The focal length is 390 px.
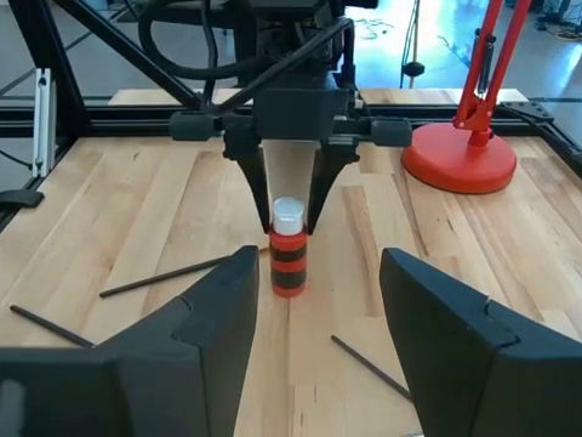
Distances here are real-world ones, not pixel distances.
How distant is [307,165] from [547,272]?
26.7cm

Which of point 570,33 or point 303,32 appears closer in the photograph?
point 303,32

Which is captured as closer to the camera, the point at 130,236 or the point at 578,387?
the point at 578,387

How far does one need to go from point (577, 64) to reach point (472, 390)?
4.07 meters

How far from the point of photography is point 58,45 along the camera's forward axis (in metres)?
0.53

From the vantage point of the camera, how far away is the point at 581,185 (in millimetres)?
511

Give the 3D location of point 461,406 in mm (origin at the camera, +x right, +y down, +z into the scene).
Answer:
(30, 33, 68)

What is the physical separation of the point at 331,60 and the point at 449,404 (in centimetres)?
24.1

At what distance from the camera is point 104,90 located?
2.72 m

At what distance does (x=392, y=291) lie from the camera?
0.321 feet

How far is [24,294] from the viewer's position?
0.38 m

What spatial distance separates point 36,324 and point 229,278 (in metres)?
0.35

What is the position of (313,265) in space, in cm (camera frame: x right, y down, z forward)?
(2.3, 4.8, 40.6)

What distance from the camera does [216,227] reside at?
0.45 meters

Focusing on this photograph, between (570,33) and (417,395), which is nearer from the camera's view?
(417,395)

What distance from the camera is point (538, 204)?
48.1cm

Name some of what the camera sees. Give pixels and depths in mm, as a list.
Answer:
- bottle [289,257]: 338 mm

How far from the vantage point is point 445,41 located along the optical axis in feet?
11.55
